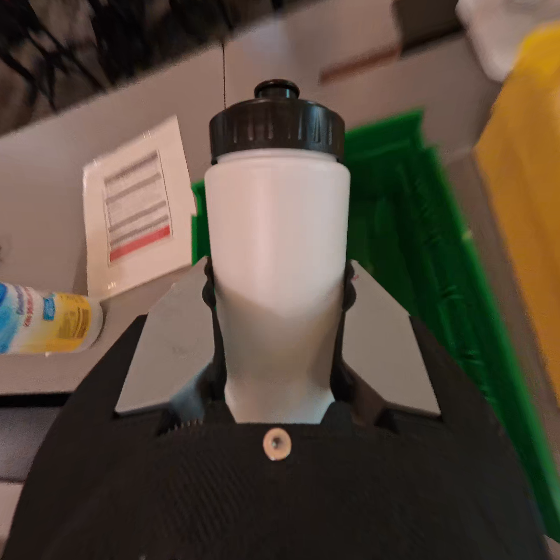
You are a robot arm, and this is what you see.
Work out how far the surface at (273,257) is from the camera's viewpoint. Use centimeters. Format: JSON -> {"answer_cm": 9.8}
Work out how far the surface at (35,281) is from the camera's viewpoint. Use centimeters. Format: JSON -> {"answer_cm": 42.5}
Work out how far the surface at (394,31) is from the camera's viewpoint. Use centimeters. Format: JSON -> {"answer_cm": 33.4}
